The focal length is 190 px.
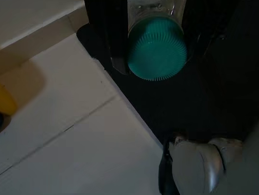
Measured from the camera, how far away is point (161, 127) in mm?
584

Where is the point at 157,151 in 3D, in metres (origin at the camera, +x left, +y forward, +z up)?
(-0.084, 0.560, -0.158)

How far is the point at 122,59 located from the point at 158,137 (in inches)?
20.33

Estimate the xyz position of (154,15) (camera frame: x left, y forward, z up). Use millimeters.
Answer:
(-11, 84, 37)

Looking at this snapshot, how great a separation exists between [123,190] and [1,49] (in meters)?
0.555

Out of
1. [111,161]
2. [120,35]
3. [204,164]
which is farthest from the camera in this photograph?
[111,161]

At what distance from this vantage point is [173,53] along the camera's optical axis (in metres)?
0.083

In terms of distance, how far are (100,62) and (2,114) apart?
0.347m

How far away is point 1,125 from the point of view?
570 mm

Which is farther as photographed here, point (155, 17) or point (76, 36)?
point (76, 36)

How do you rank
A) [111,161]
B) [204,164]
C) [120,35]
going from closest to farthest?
[120,35]
[204,164]
[111,161]

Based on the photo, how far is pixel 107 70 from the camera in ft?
2.172

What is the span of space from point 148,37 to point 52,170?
1.840 feet

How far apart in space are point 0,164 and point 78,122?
0.235 m

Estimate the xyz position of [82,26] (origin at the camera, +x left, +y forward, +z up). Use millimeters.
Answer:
(182, 738, 273)

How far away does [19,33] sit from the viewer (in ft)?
1.960

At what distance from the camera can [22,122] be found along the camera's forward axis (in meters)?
0.587

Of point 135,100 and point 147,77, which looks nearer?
point 147,77

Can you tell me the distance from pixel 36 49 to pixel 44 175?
1.370 ft

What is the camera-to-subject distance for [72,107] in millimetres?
607

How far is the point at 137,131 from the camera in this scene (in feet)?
1.888

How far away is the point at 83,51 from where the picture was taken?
69.7cm

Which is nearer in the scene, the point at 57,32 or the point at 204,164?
the point at 204,164
